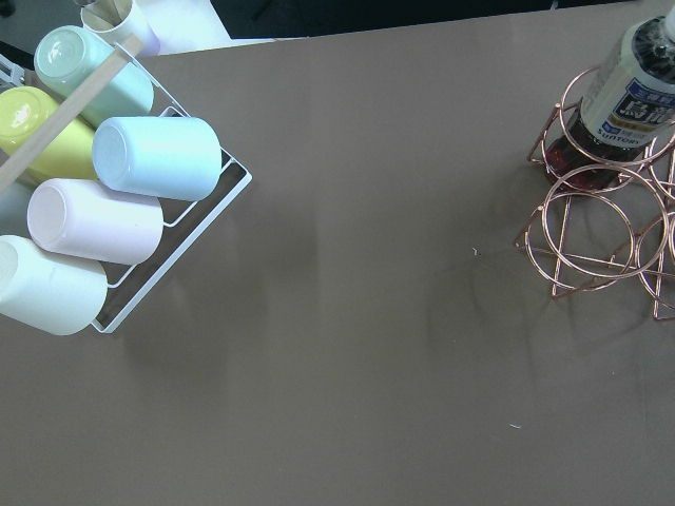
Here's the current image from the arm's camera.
Of the point at <372, 98> and the point at <413, 417>, the more remote from the camera is the point at <372, 98>.
The distance between the camera and the point at <227, 462> comes out to 47.4 centimetres.
Measured from the camera, the point at <18, 331> is 53.8 centimetres away.
Measured from the camera, the point at <485, 240> is 48.3 centimetres away.
The range from the camera to the point at <381, 292> is 48.7 centimetres.
